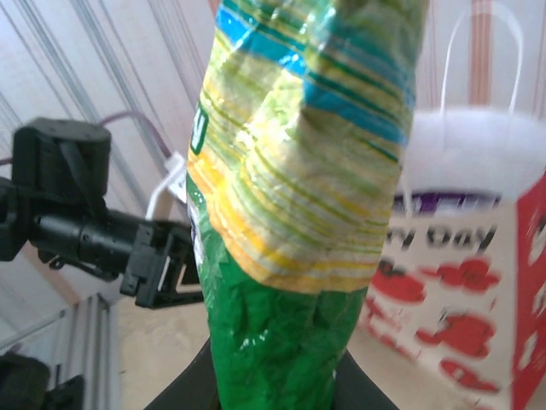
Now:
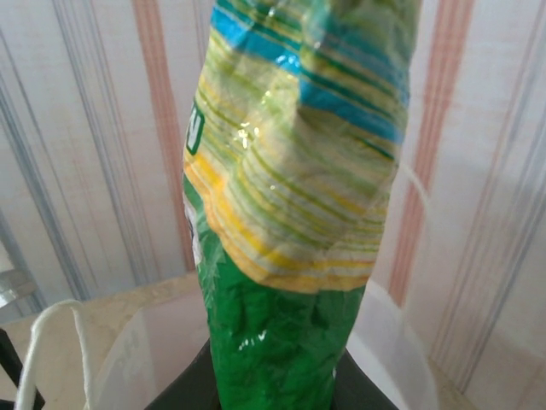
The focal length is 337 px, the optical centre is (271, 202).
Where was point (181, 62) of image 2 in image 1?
hidden
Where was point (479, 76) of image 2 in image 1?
out of view
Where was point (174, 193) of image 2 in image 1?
hidden
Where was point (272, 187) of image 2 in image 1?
moved
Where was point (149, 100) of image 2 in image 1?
hidden
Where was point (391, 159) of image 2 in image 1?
on the gripper
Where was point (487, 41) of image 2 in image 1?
out of view
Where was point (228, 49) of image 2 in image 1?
moved
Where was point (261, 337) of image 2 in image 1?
moved
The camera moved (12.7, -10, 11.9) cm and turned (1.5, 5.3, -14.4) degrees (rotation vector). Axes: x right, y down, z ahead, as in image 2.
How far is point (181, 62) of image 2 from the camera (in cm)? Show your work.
Match in image 1: hidden, so can't triangulate
Depth ≈ 55.1 cm
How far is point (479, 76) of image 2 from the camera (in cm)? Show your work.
Match in image 1: out of view, so can't triangulate
Depth ≈ 33.0 cm
